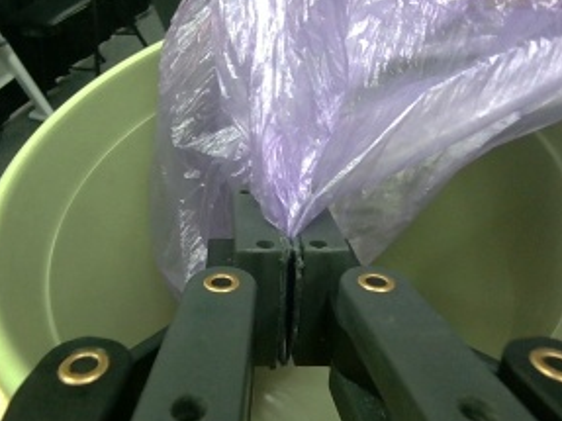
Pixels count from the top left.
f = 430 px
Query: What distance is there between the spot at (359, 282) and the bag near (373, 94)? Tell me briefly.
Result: They're about 2.1 inches apart.
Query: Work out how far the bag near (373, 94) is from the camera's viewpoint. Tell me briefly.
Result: Maybe 4.3 inches.
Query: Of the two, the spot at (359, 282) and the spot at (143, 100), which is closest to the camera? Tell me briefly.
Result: It looks like the spot at (359, 282) is nearer.
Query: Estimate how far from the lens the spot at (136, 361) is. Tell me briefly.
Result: Close to 2.4 inches.
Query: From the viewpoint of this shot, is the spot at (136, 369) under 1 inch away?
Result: No.
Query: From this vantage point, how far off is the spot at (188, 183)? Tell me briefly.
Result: Its depth is about 6.0 inches.
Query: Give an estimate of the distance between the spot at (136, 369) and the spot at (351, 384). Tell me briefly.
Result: Around 1.6 inches, point to point.
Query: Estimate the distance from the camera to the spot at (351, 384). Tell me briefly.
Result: Around 3.1 inches.
